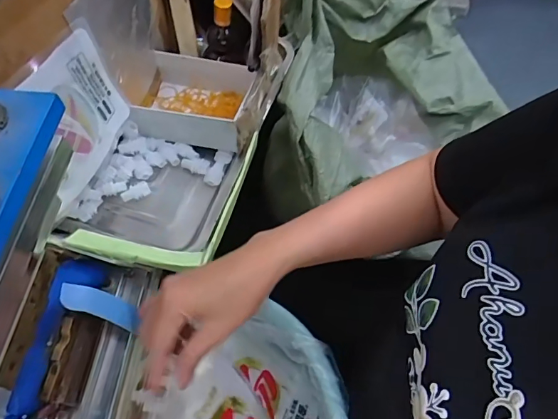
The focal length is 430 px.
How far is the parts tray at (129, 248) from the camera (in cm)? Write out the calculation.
Opposite edges: (48, 241), (259, 134)
Real size ≈ 25.8 cm
Apparent size = sqrt((259 - 48)^2 + (241 - 134)^2) = 237 px
Distance from the camera = focal length * real size / apparent size = 430 * 25.8 / 237 = 46.8 cm
